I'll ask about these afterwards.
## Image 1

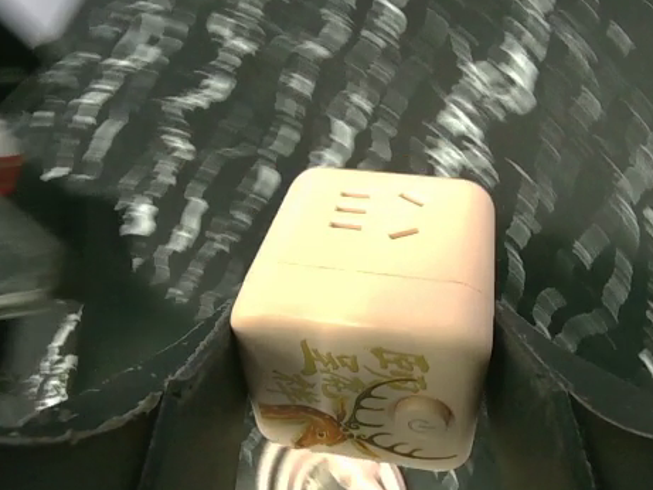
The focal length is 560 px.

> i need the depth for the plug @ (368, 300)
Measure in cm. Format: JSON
{"value_cm": 11.3}
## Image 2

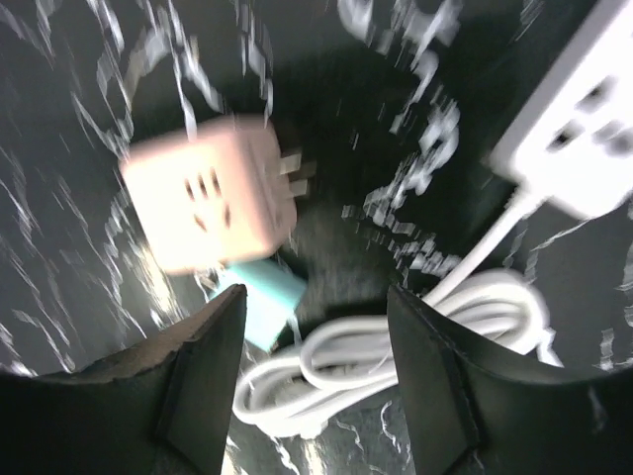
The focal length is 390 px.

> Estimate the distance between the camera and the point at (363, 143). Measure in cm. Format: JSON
{"value_cm": 19.8}
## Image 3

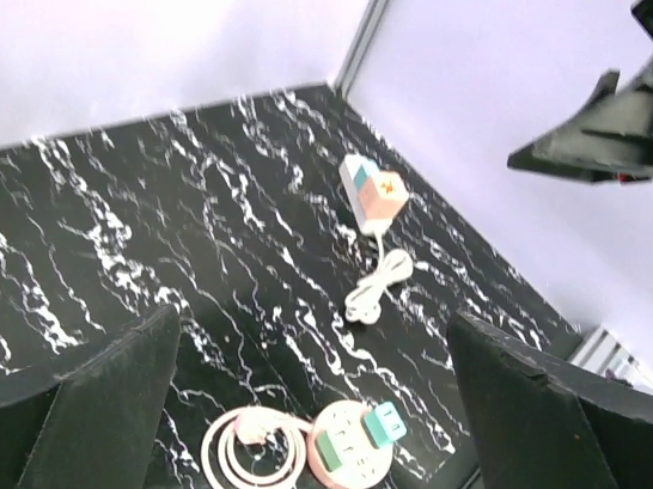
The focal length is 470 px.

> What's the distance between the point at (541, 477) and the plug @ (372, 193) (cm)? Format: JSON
{"value_cm": 67.7}
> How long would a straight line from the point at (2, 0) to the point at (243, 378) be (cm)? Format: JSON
{"value_cm": 51.4}
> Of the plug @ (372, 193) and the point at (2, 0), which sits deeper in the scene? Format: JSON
{"value": "plug @ (372, 193)"}
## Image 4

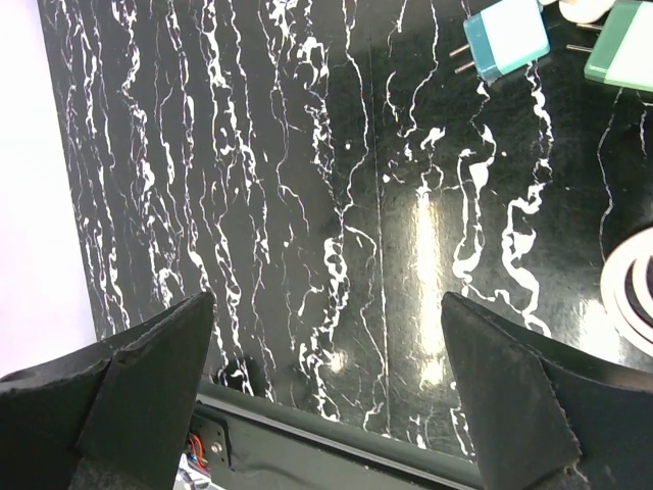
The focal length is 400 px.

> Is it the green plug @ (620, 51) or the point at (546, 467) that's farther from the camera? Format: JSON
{"value": "green plug @ (620, 51)"}
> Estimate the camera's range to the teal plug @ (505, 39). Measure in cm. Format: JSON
{"value_cm": 25.9}
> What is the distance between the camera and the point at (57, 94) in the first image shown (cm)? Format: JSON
{"value_cm": 61.9}
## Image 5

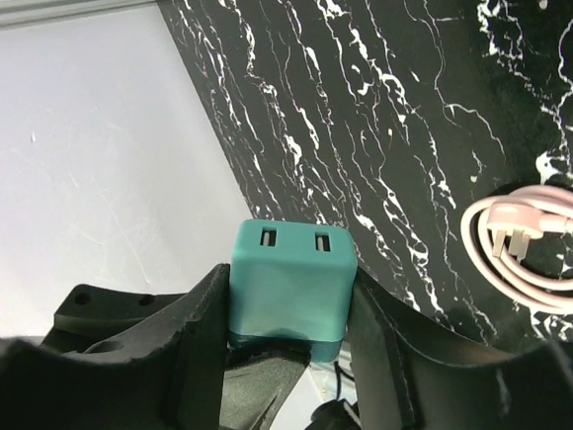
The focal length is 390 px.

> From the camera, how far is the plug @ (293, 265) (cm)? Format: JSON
{"value_cm": 11.9}
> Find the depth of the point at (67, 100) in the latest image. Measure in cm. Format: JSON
{"value_cm": 67.4}
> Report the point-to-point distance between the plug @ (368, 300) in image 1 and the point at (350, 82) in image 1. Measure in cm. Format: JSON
{"value_cm": 42.0}
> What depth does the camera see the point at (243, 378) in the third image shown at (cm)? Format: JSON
{"value_cm": 56.7}
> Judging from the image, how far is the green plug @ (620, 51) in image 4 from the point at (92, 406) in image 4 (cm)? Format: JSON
{"value_cm": 30.0}
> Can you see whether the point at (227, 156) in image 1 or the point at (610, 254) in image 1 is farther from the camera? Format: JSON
{"value": "point at (227, 156) in image 1"}
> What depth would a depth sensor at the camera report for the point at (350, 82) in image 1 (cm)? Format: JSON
{"value_cm": 50.2}
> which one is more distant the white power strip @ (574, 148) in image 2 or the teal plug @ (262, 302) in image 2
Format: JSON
{"value": "teal plug"}
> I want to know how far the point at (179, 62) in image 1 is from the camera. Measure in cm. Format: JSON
{"value_cm": 57.7}
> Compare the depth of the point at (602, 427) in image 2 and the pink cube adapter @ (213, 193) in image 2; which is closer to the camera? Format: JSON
{"value": "point at (602, 427) in image 2"}
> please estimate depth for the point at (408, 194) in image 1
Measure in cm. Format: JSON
{"value_cm": 14.2}
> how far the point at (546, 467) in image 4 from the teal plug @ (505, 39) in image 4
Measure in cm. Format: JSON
{"value_cm": 26.6}
